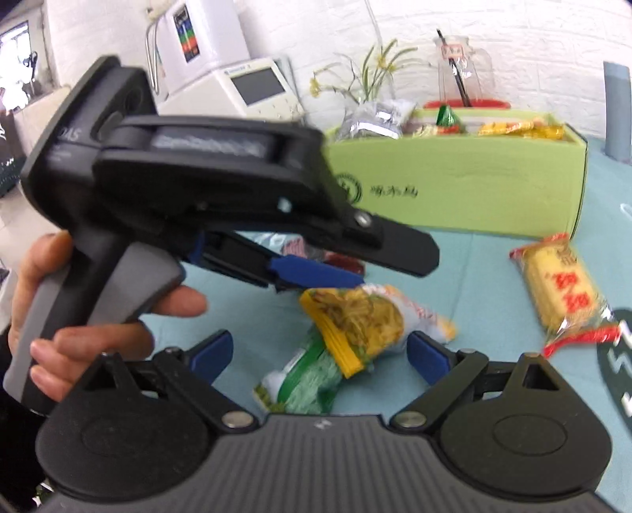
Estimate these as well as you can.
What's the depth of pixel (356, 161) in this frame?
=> 26.2 cm.
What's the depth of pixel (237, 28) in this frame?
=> 61.7 cm.
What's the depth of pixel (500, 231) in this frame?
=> 22.8 cm.
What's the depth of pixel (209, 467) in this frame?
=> 3.9 cm.
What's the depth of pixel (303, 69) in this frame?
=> 72.2 cm.
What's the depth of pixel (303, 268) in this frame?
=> 17.4 cm.
